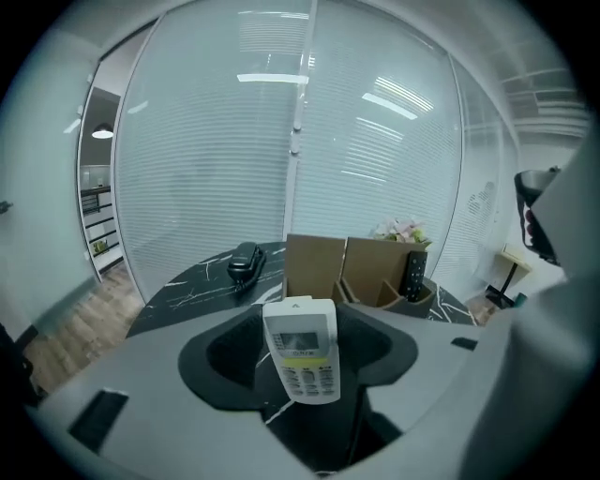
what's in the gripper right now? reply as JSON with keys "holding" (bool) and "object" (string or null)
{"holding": true, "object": "white handheld device with a screen and keypad"}
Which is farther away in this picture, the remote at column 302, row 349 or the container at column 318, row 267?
container
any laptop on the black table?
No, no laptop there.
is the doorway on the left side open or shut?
The doorway on the left is open, with another room visible through it.
